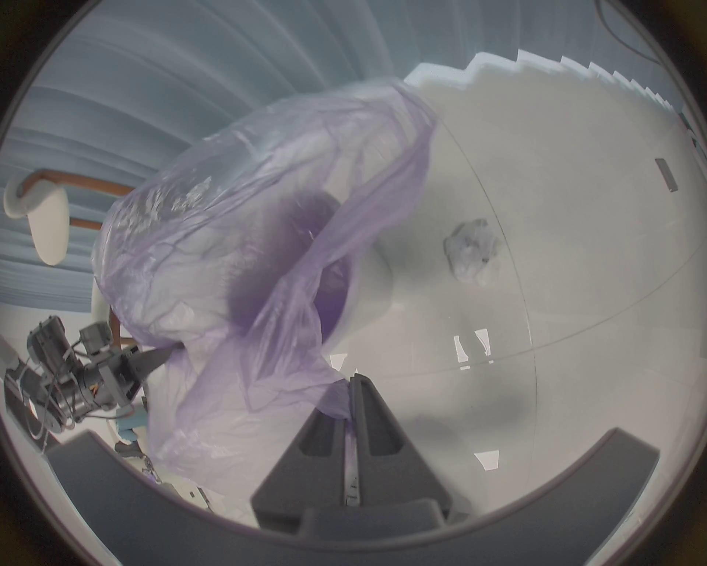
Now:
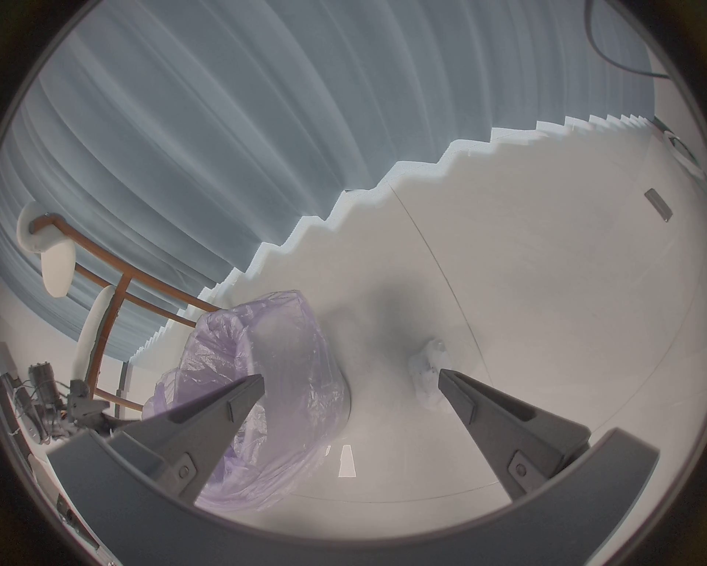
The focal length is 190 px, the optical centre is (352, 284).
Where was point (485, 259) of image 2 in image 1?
[510, 162]
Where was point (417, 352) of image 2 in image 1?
[452, 235]
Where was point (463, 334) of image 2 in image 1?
[491, 222]
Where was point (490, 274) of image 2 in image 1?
[514, 175]
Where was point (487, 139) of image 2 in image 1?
[514, 59]
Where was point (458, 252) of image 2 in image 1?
[486, 152]
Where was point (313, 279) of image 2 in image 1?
[338, 175]
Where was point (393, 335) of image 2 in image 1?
[428, 220]
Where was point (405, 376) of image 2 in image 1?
[442, 256]
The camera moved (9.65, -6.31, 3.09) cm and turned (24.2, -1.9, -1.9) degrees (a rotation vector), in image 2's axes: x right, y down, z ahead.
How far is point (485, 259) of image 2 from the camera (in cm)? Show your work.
Match in image 1: (510, 162)
Lens distortion: too large to triangulate
Depth by eye ~ 33.8 cm
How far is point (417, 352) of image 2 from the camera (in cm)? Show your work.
Match in image 1: (452, 235)
Lens distortion: too large to triangulate
Depth by eye ~ 32.4 cm
